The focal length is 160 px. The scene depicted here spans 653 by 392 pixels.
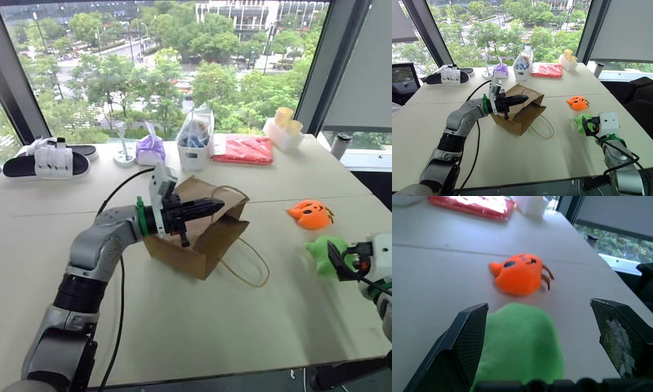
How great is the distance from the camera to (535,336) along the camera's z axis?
0.468ft

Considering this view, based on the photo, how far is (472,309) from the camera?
83 millimetres

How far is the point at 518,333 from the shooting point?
14.1cm

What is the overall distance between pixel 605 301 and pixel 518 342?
0.076m

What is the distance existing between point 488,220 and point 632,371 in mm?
409

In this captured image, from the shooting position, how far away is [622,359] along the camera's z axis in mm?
71

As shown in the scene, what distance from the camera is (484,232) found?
13.46 inches

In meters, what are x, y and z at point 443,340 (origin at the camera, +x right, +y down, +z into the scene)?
(-0.030, 0.018, 0.063)

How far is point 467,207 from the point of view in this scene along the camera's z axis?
396mm

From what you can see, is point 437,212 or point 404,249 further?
point 437,212

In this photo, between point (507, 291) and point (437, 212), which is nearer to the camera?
point (507, 291)

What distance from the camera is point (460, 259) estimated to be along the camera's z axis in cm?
25.0

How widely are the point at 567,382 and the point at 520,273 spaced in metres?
0.164

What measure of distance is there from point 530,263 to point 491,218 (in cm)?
24.7

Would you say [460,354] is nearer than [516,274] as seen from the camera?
Yes

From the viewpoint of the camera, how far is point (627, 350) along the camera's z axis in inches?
2.65

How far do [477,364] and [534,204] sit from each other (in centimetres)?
55.0

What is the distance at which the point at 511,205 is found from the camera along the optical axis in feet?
1.652

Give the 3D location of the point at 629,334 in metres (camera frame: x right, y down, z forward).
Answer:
(0.045, 0.017, 0.066)

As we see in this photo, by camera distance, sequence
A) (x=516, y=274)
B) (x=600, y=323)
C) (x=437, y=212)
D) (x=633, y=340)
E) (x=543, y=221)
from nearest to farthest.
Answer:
(x=633, y=340) → (x=600, y=323) → (x=516, y=274) → (x=437, y=212) → (x=543, y=221)

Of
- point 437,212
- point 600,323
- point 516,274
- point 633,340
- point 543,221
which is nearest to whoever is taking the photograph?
point 633,340

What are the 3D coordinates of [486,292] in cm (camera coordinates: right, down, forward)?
(-4.3, -0.2, 20.7)

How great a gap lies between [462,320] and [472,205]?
406 mm
